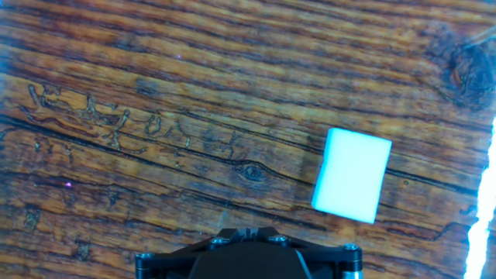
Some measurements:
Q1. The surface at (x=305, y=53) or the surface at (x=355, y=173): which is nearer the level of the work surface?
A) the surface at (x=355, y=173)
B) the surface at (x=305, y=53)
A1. B)

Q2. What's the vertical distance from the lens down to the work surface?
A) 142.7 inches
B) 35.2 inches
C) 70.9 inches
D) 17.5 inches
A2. D)

